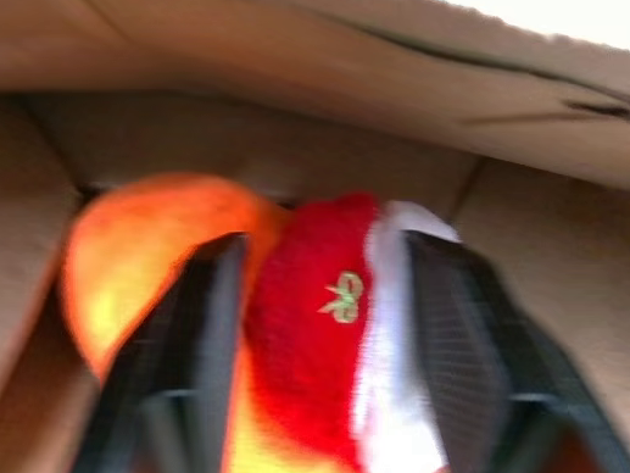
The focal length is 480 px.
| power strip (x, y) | Not in frame |
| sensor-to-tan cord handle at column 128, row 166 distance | Not in the image |
